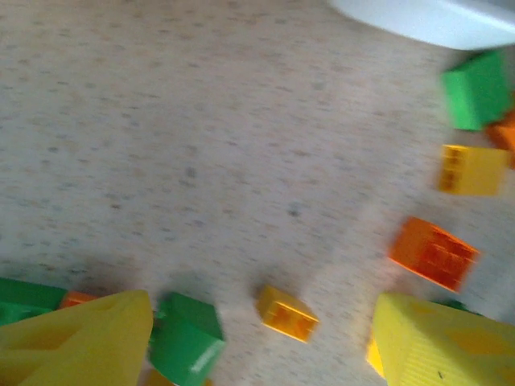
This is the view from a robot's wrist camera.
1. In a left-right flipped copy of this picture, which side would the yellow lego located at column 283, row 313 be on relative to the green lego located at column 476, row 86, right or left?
right
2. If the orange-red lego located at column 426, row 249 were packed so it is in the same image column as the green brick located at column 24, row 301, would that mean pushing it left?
yes
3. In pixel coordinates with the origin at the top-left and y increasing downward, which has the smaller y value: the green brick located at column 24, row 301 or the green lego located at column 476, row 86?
the green lego
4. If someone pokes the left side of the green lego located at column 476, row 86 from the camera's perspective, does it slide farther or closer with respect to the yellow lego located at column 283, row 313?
farther
